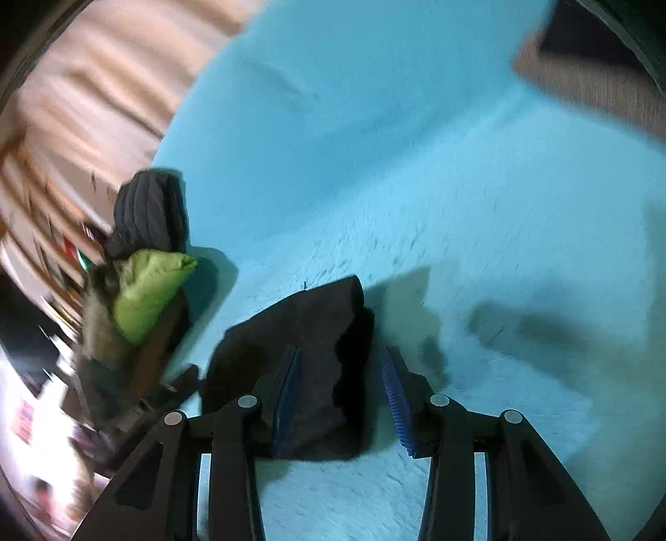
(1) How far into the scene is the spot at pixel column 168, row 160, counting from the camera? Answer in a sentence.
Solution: The z-distance from the camera to the spot at pixel column 168, row 160 is 0.528 m.
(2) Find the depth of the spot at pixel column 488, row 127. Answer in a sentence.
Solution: The distance between the lens and the spot at pixel column 488, row 127 is 0.323 m.
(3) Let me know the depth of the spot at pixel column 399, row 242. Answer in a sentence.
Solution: The spot at pixel column 399, row 242 appears at a camera distance of 0.301 m.
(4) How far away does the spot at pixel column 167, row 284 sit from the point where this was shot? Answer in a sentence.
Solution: The range from the camera to the spot at pixel column 167, row 284 is 0.612 m.
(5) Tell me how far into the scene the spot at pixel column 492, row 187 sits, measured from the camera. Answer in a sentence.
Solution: The spot at pixel column 492, row 187 has a depth from the camera of 0.245 m.
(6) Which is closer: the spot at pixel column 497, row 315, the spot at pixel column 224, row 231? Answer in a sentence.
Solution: Of the spot at pixel column 497, row 315 and the spot at pixel column 224, row 231, the camera is closer to the spot at pixel column 497, row 315.
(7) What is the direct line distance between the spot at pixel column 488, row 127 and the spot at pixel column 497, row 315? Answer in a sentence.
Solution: The distance separating the spot at pixel column 488, row 127 and the spot at pixel column 497, row 315 is roughly 0.359 m.
